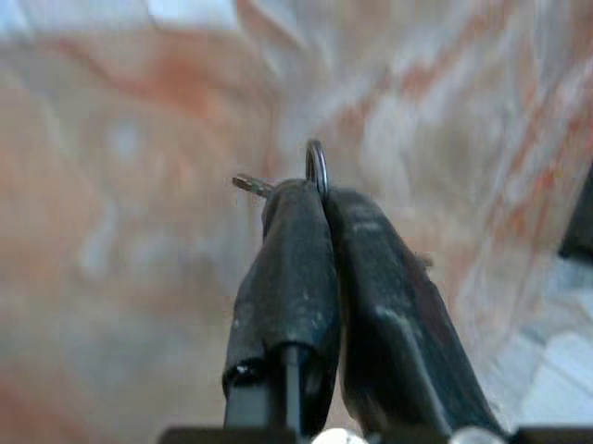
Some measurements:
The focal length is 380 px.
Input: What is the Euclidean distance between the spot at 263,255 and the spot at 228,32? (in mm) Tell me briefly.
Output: About 109 mm, straight-line.
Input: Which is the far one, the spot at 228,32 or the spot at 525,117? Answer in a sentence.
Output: The farther one is the spot at 525,117.
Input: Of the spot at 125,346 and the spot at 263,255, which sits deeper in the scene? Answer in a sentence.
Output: The farther one is the spot at 125,346.
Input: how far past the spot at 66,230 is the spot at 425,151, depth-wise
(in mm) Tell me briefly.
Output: 122 mm.
